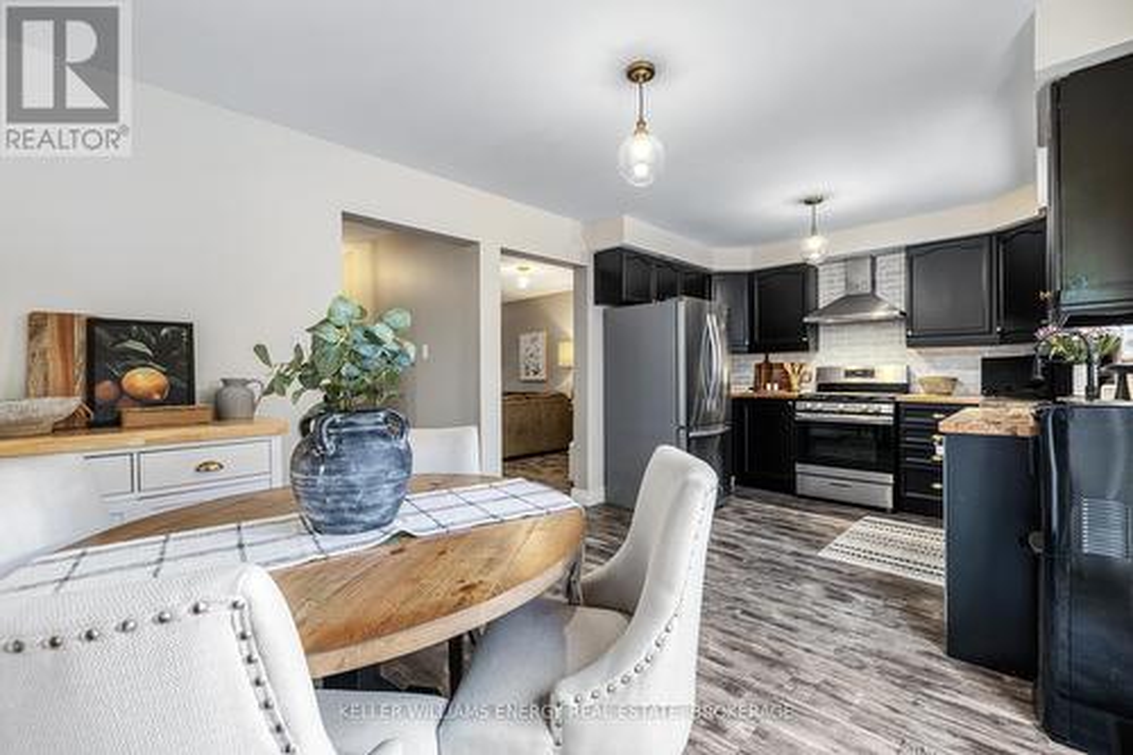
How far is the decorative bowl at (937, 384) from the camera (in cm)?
412.5
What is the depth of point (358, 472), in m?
1.17
